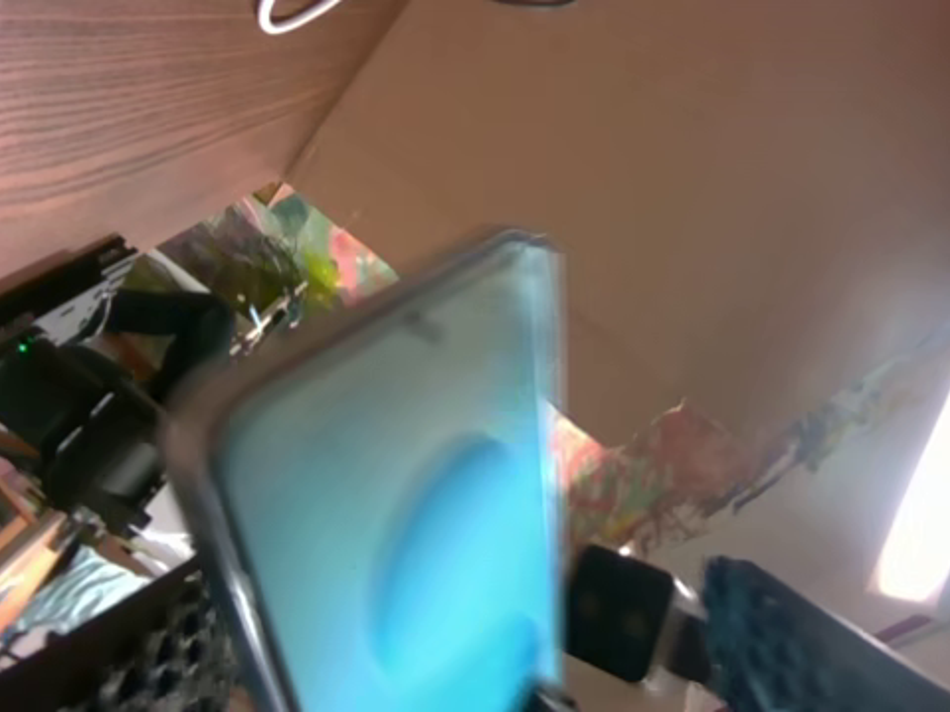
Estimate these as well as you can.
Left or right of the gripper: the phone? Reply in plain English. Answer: Horizontally, the phone is offset from the gripper to the left.
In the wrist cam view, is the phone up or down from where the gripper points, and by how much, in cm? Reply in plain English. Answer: In the end effector frame, the vertical misalignment between the approach axis and the phone is 1 centimetre down.
